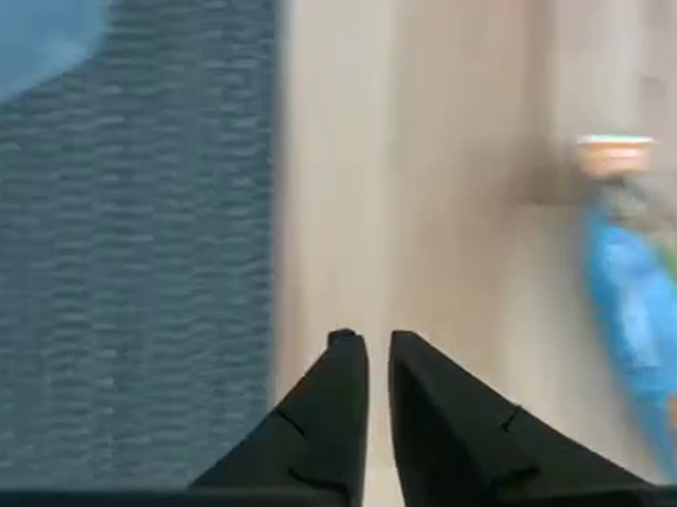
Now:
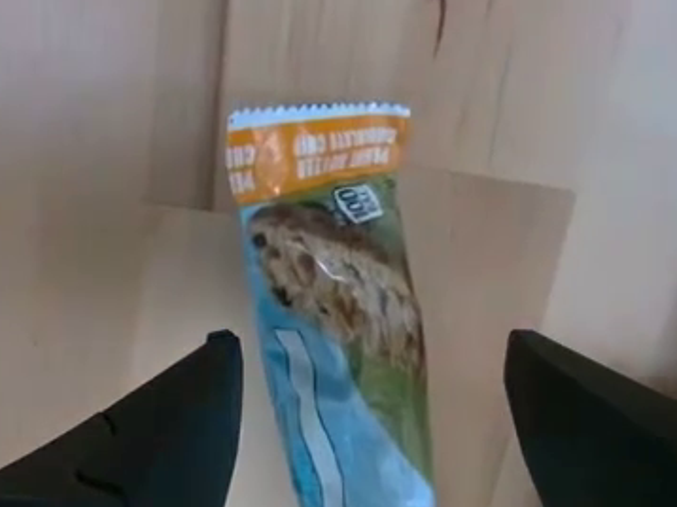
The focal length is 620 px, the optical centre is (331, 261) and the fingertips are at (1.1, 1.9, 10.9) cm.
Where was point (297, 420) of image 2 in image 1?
[622, 300]
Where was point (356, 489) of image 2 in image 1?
[663, 336]
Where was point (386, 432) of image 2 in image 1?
out of view
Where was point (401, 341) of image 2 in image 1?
out of view
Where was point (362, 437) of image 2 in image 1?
[664, 295]
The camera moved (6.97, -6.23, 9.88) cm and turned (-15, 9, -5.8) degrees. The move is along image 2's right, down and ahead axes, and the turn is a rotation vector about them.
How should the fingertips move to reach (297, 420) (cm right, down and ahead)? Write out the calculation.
Match in image 1: (622, 300)
Lens distortion: small
Without the rotation = (622, 300) rotated by (15, -9, 5.8) degrees = (516, 162)
Parallax in y = 162 - 420 = -258 px
Pixels from centre = 162 - 261 = -99 px
Depth = (focal length × move down - pixels from centre × move ahead) / parallax = (620 × (-6.23) - (-99) × 9.88) / (-258) = (-3862.6 - (-978.12)) / (-258) = -2884.48 / (-258) = 11.2 cm
Right of the camera = (x - centre x) × depth / focal length = (297 - 331) × 11.2 / 620 = -0.6 cm
Down from the camera = (y - centre y) × depth / focal length = (420 - 261) × 11.2 / 620 = 2.9 cm
Offset = (right, down, depth) - fingertips = (-0.6, 2.9, 11.2) - (1.1, 1.9, 10.9) = (-1.7, 1.0, 0.3) cm
Would closing now pinch that exact spot? maybe
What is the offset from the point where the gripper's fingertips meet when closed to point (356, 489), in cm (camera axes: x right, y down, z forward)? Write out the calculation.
Match in image 1: (663, 336)
Lens distortion: small
Without the rotation = (663, 336) rotated by (15, -9, 5.8) degrees = (545, 199)
Parallax in y = 199 - 489 = -290 px
Pixels from centre = 199 - 261 = -62 px
Depth = (focal length × move down - pixels from centre × move ahead) / parallax = (620 × (-6.23) - (-62) × 9.88) / (-290) = (-3862.6 - (-612.56)) / (-290) = -3250.04 / (-290) = 11.2 cm
Right of the camera = (x - centre x) × depth / focal length = (356 - 331) × 11.2 / 620 = 0.5 cm
Down from the camera = (y - centre y) × depth / focal length = (489 - 261) × 11.2 / 620 = 4.1 cm
Offset = (right, down, depth) - fingertips = (0.5, 4.1, 11.2) - (1.1, 1.9, 10.9) = (-0.6, 2.2, 0.3) cm
Would closing now pinch that exact spot? no
